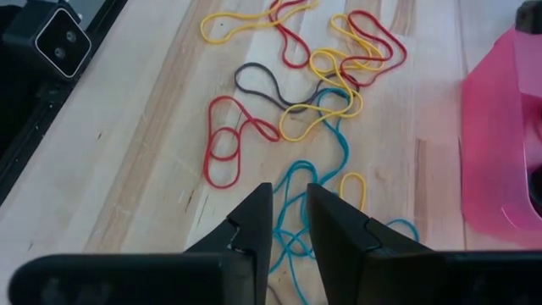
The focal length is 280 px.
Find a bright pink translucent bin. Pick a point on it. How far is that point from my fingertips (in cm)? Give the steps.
Where the fingertips would meet: at (296, 198), depth ≈ 10.9 cm
Bright pink translucent bin: at (501, 145), depth ≈ 20.9 cm
Forward = object depth − fingertip depth = 20.9 − 10.9 = 10.0 cm
Right of the fingertips ≈ 16.7 cm
Down from the fingertips ≈ -2.3 cm
Straight-line distance = √(forward² + right² + down²) = √(10.0² + 16.7² + (-2.3)²) = 19.6 cm
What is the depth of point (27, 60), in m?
0.213
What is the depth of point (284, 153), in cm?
24.2
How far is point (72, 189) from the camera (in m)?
0.214
